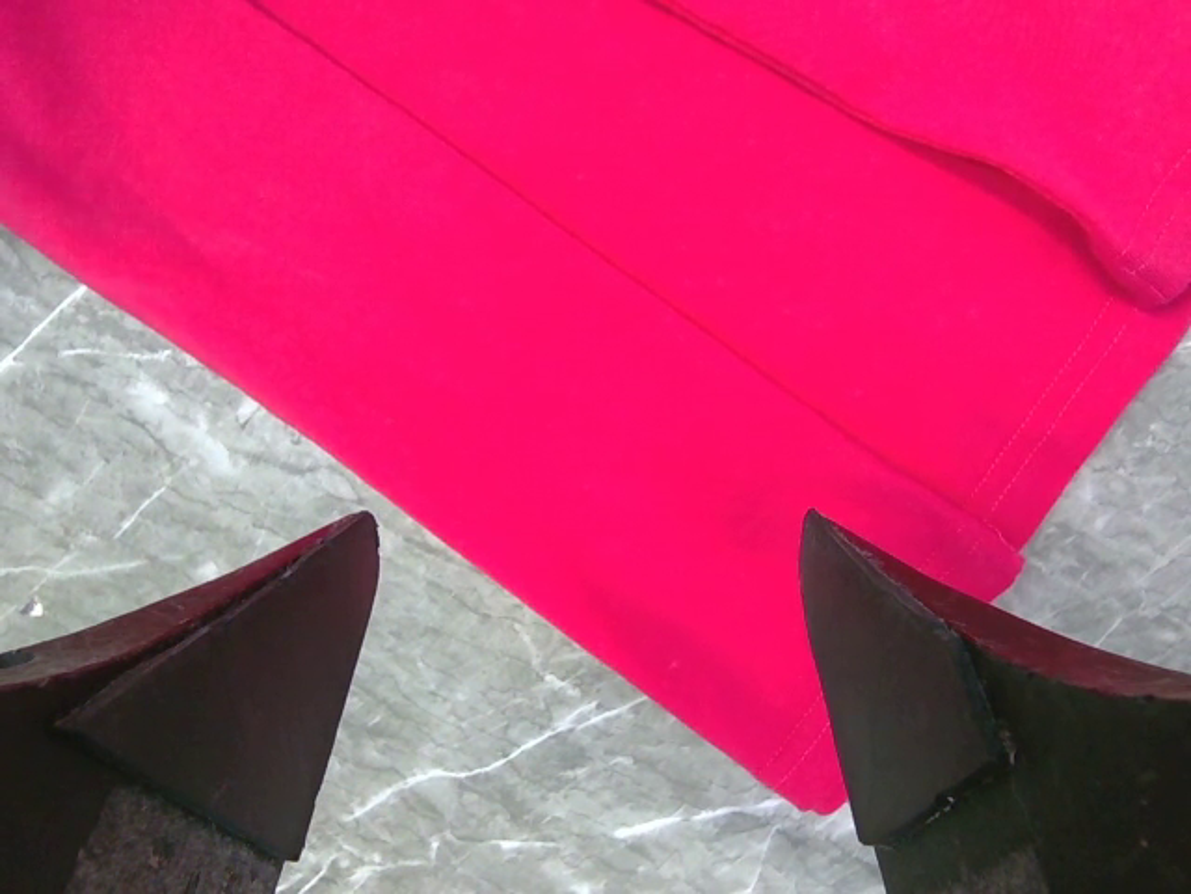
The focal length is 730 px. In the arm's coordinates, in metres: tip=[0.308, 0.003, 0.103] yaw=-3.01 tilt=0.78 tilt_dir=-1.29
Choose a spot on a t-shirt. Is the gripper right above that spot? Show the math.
T-shirt: at (652, 280)
Going straight down, the gripper lands at: (638, 470)
Gap right in the image ≈ 0.005 m
Gap up in the image ≈ 0.061 m
Image right, in the arm's axes = (cos(yaw), sin(yaw)) = (cos(-3.01), sin(-3.01)) = (-0.991, -0.131)
Image up, in the arm's axes = (-sin(yaw), cos(yaw)) = (0.131, -0.991)
Move = gap right · image right + gap up · image up = 0.005 · (-0.991, -0.131) + 0.061 · (0.131, -0.991) = (0.003, -0.061) m
Goal = tip + move = (0.308, 0.003) + (0.003, -0.061) = (0.311, -0.058) m
Distance to move = √(0.003² + (-0.061)²) = 0.061 m
Lined up (within 0.02 m)? 0.061 ≥ 0.02, so no
